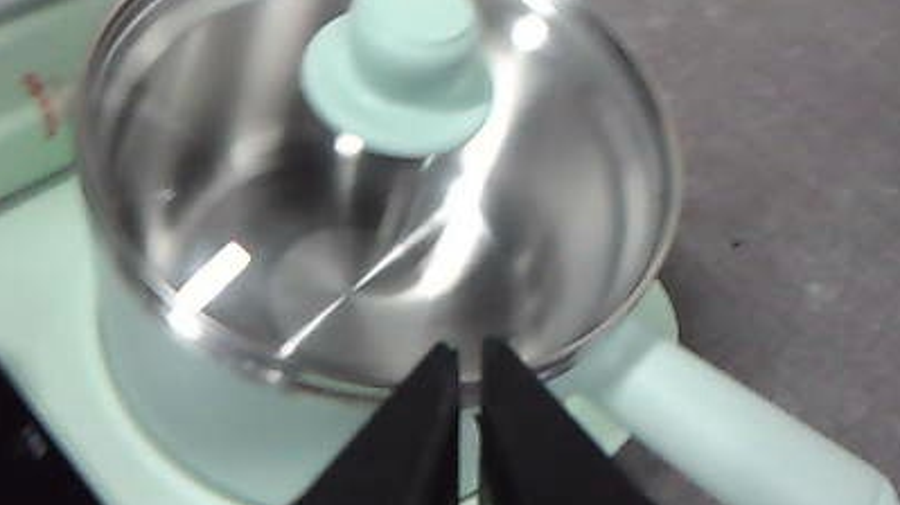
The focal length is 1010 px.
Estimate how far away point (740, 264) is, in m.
0.449
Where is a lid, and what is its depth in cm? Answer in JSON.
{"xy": [262, 197], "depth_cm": 33.5}
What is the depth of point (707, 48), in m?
0.535
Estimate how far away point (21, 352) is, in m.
0.299
